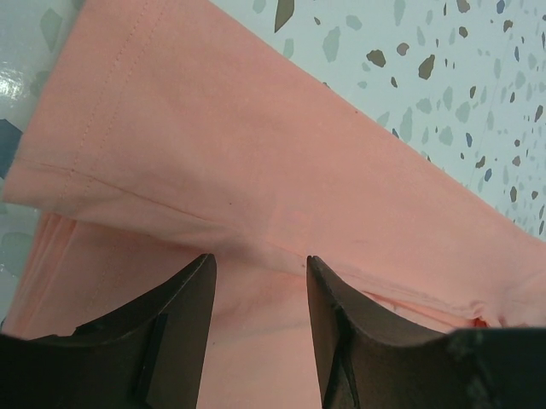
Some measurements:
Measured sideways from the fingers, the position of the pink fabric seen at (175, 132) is 4.1 centimetres to the left.
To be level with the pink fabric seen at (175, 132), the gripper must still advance 5.2 centimetres.
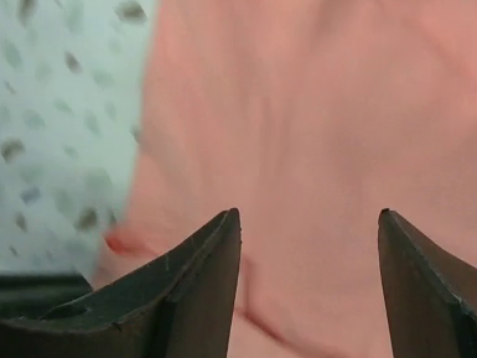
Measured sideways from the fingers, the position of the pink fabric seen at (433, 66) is 6.4 centimetres to the right.
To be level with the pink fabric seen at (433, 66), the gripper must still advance 11.8 centimetres.
